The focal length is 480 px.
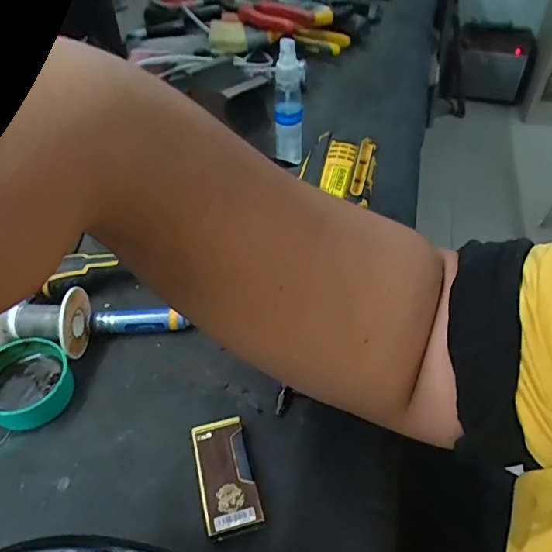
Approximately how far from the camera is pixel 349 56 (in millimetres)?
782

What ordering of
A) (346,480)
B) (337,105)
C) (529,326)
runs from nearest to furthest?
(529,326)
(346,480)
(337,105)

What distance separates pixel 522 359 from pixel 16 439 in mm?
326

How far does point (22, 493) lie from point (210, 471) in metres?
0.123

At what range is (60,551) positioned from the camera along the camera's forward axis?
0.247 metres

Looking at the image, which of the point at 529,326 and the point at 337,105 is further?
the point at 337,105

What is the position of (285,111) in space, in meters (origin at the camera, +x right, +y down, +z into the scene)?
(0.010, -0.175, 0.507)

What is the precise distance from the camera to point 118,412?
1.143 feet

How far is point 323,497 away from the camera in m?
0.304

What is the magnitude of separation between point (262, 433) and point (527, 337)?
184 millimetres

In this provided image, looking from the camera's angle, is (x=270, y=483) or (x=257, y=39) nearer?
(x=270, y=483)

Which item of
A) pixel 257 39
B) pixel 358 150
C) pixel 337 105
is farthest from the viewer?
pixel 257 39

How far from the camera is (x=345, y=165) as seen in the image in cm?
38.8

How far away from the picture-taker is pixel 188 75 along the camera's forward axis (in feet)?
1.914

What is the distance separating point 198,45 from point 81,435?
0.569m

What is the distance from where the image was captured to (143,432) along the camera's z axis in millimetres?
336

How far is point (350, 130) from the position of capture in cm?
66.3

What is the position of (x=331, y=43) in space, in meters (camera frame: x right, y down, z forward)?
(0.087, -0.365, 0.751)

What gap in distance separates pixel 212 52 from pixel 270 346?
23.30 inches

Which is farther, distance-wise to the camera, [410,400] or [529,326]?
[410,400]

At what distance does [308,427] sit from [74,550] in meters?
0.158

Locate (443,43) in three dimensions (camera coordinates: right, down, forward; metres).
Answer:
(0.610, -0.847, 1.744)

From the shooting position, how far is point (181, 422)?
340mm
